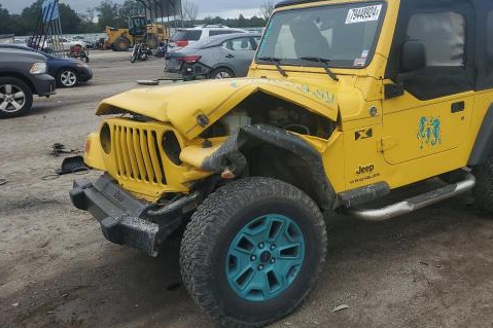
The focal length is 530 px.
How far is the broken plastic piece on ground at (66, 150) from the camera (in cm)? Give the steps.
Endpoints: (51, 151), (79, 151)
Real size ≈ 40.0 cm
Apparent size = 79 − 51 = 28 px
Distance = focal length × real size ÷ apparent size = 530 × 40.0 ÷ 28 = 757.1 cm
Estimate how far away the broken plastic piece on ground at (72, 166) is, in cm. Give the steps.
Endpoints: (55, 172), (87, 165)
Real size ≈ 25.7 cm
Apparent size = √((87 − 55)² + (172 − 165)²) = 33 px
Distance = focal length × real size ÷ apparent size = 530 × 25.7 ÷ 33 = 412.8 cm
